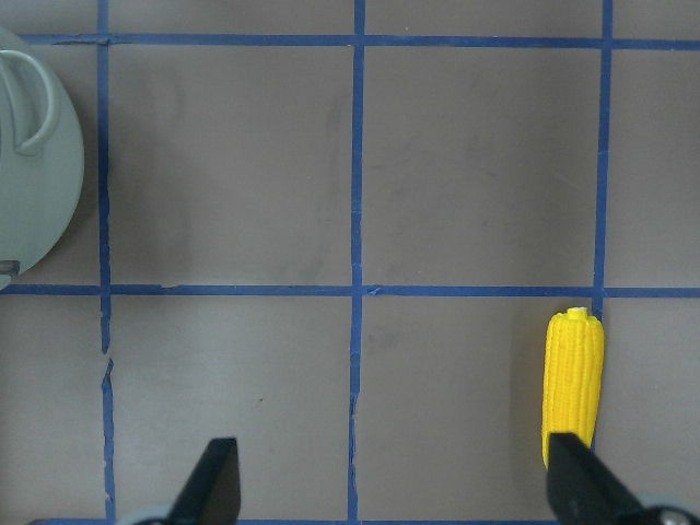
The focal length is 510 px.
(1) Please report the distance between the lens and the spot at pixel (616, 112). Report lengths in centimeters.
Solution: 48.7 centimeters
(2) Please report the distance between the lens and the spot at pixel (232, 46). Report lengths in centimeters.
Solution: 48.0 centimeters
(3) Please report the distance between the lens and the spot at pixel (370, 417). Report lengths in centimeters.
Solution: 50.6 centimeters
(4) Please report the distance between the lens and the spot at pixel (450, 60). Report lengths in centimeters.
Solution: 48.2 centimeters
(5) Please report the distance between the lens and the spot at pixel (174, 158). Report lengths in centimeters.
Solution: 48.7 centimeters
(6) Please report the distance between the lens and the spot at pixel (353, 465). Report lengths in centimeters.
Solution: 50.9 centimeters
